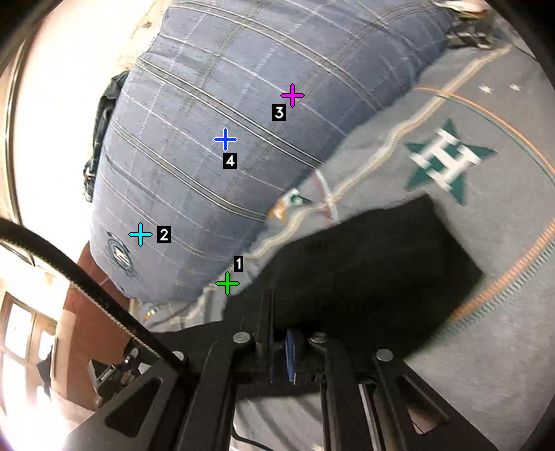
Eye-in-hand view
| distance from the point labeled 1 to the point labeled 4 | 317 millimetres |
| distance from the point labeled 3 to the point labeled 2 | 475 millimetres |
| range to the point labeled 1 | 485 millimetres |
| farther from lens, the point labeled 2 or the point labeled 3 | the point labeled 2 |
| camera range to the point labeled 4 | 332 millimetres |
